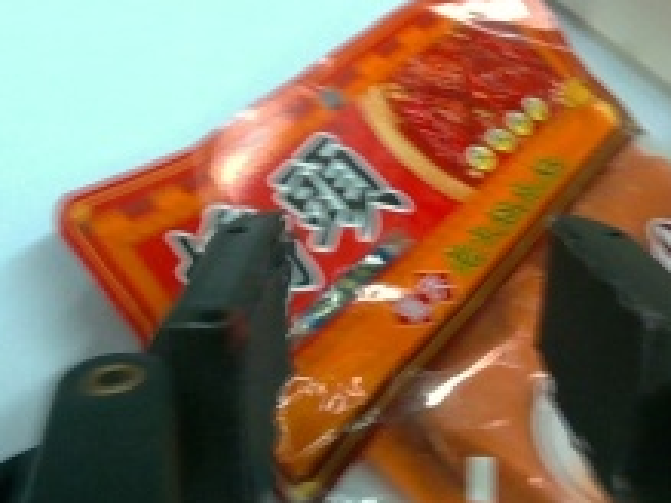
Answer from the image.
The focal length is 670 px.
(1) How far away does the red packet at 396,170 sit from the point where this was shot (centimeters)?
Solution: about 18.9 cm
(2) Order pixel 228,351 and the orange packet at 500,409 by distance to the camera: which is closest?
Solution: pixel 228,351
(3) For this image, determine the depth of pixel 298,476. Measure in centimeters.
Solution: about 13.9 cm
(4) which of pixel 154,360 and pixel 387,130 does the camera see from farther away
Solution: pixel 387,130
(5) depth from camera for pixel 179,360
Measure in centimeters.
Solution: about 7.5 cm
